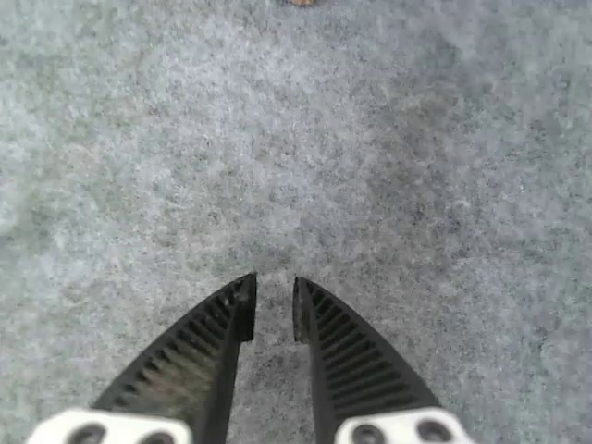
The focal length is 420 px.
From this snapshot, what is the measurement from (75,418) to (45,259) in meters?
0.077

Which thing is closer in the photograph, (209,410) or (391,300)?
(209,410)

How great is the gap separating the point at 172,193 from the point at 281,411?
8.0cm

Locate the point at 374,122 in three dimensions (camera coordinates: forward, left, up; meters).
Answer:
(0.156, -0.026, 0.037)

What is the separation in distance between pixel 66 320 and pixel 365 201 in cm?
10.5

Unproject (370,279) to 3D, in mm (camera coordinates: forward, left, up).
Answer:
(148, -24, -20)

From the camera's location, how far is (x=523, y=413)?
153mm

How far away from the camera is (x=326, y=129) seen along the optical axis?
15.2 cm

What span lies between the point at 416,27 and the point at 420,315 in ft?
0.364

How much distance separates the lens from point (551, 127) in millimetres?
170

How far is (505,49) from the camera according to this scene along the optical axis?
0.560 ft

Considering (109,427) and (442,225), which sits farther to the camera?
(442,225)

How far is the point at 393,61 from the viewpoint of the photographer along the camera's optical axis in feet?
0.526

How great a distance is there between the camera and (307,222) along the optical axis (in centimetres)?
14.6

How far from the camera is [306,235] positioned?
14.6 cm

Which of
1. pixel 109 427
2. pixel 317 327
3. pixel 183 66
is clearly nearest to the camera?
pixel 109 427

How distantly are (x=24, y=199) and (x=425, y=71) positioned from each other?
14.7 cm

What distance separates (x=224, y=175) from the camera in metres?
0.143

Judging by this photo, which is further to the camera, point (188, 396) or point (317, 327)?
point (317, 327)

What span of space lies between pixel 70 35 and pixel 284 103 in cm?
7.4

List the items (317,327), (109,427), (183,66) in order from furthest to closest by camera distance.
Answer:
(183,66), (317,327), (109,427)

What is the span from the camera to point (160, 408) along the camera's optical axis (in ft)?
0.250

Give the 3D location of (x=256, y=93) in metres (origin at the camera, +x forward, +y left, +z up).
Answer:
(0.149, 0.017, 0.046)
